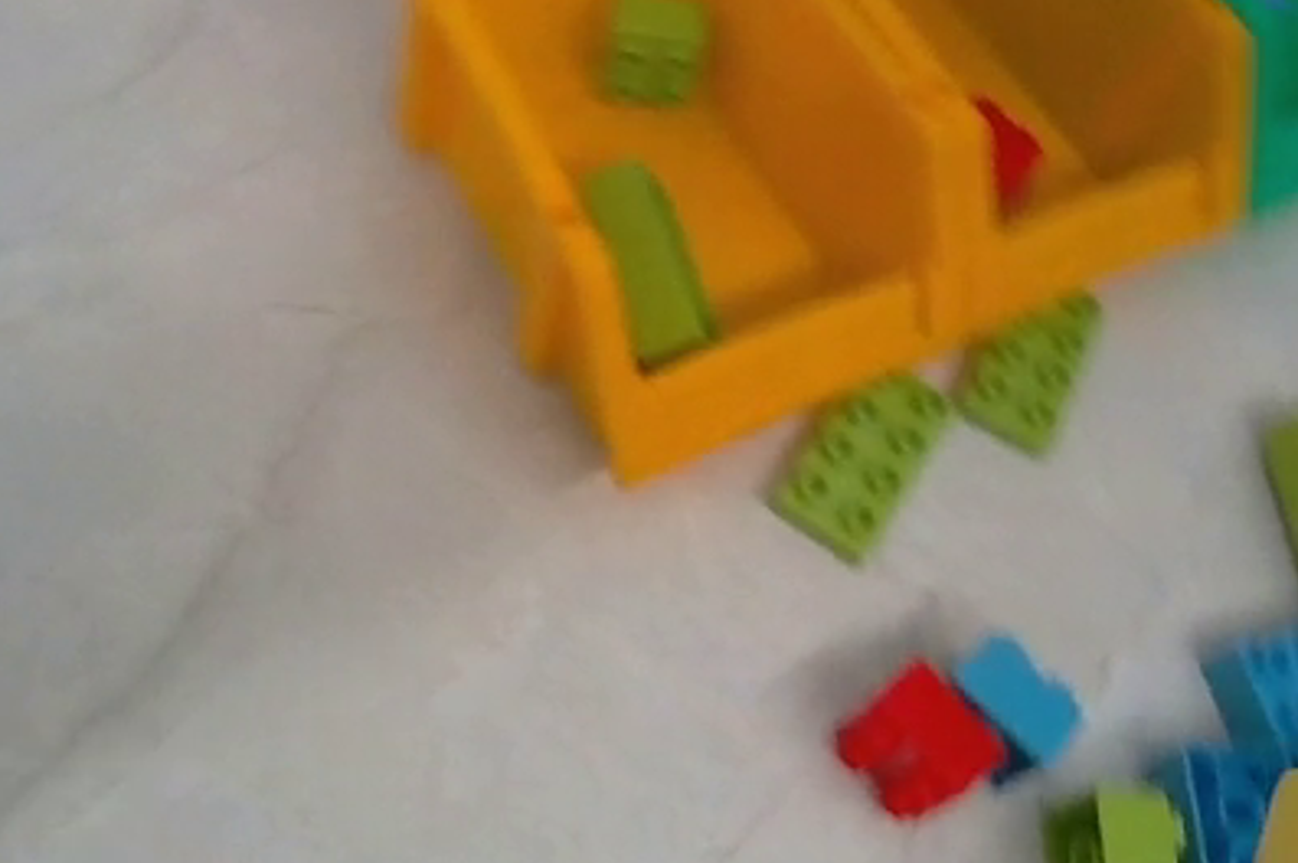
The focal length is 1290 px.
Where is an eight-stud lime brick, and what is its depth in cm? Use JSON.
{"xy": [854, 472], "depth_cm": 38.1}
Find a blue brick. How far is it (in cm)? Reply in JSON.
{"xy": [1028, 707], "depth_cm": 32.8}
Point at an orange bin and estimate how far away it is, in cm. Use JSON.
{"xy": [809, 171], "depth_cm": 41.3}
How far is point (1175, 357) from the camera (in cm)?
43.4
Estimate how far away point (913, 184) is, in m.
0.368
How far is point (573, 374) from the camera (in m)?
0.381
